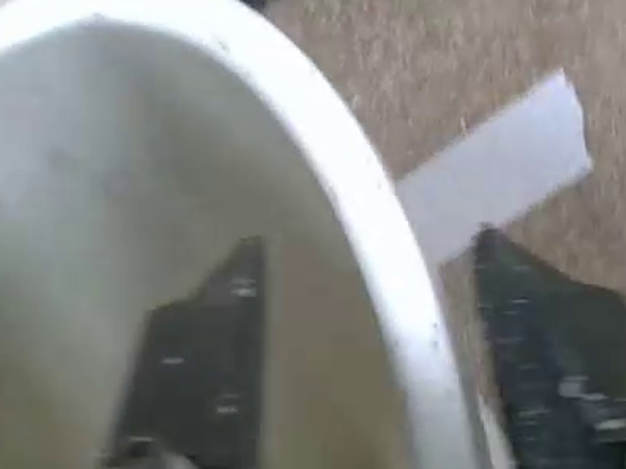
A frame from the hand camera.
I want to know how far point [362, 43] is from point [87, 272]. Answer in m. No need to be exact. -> 0.32m
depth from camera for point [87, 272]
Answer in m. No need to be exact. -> 0.23m
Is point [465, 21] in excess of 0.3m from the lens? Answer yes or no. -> yes
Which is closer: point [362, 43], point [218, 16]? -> point [218, 16]
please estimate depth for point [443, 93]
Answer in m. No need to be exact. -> 0.46m
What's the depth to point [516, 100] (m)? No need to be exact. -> 0.44m
